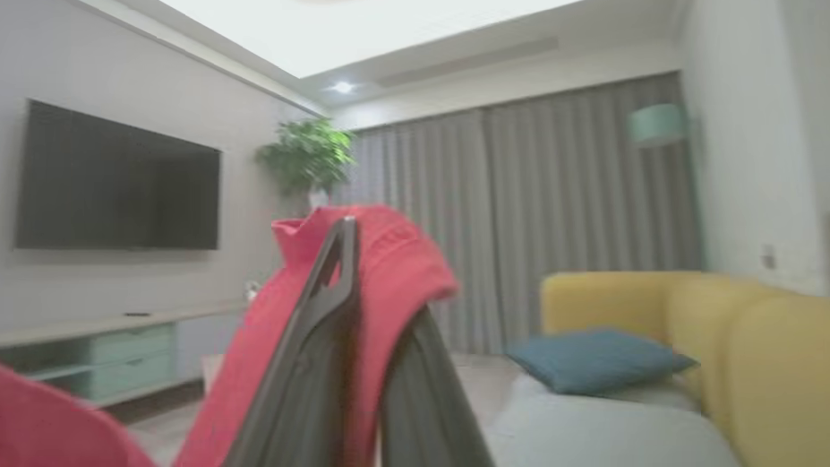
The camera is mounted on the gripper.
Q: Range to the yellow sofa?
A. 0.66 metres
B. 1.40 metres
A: A. 0.66 metres
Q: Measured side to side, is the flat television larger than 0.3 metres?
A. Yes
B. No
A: A. Yes
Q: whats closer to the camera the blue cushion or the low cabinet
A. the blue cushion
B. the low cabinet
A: A. the blue cushion
